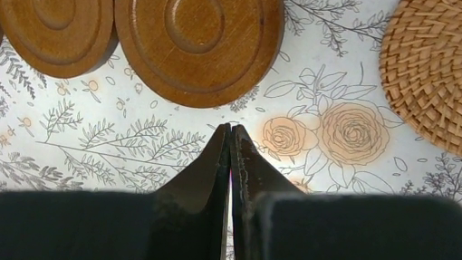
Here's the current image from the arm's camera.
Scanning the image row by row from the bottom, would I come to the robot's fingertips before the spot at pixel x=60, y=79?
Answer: yes
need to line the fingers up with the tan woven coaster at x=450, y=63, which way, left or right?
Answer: right
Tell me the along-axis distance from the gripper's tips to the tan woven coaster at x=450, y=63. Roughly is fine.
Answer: 0.04 m
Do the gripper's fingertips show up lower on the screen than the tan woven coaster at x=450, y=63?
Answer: yes
